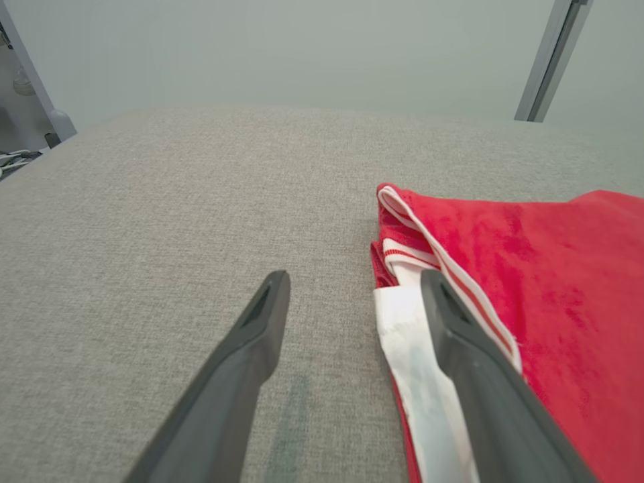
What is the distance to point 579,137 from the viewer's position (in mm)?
321

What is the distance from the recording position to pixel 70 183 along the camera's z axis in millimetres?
277

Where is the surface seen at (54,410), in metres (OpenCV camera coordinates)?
(-0.110, 0.070, 0.141)

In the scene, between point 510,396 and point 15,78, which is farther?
point 15,78

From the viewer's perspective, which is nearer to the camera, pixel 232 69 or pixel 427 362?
pixel 427 362

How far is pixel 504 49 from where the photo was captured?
0.568 m

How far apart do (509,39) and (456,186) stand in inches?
20.03

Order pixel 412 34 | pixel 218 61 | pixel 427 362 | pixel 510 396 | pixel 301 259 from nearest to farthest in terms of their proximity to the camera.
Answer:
pixel 510 396
pixel 427 362
pixel 301 259
pixel 412 34
pixel 218 61

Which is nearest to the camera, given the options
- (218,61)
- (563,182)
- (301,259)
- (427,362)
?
(427,362)

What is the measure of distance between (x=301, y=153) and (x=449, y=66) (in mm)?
475

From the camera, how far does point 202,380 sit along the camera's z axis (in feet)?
0.227

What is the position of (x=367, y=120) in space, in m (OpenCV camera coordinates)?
(0.050, -0.132, 0.361)

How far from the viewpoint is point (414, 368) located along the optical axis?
129mm

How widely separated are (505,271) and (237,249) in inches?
5.82

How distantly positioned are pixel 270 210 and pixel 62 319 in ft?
0.406

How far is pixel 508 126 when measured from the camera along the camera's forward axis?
1.138 feet

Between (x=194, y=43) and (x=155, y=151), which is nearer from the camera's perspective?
(x=155, y=151)

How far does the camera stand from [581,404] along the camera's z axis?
0.108 metres

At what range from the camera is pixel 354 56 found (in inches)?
24.13

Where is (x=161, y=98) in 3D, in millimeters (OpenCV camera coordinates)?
(-322, -288, 712)

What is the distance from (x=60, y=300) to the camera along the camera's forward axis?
18.4 cm

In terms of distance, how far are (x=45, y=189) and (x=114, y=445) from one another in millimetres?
230

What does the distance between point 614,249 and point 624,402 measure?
0.082m
